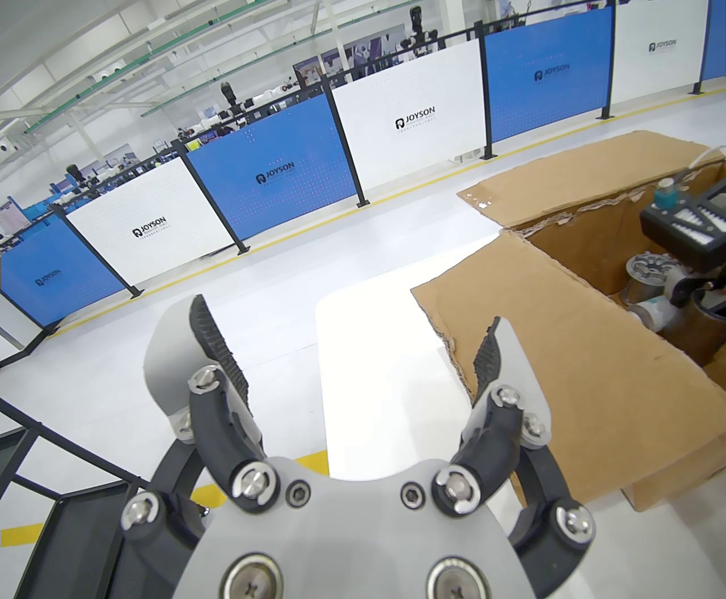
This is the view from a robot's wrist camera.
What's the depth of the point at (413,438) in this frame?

About 31cm.

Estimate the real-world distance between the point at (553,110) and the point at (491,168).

About 94cm.

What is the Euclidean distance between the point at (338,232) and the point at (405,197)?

About 76cm.

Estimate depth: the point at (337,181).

About 267cm.

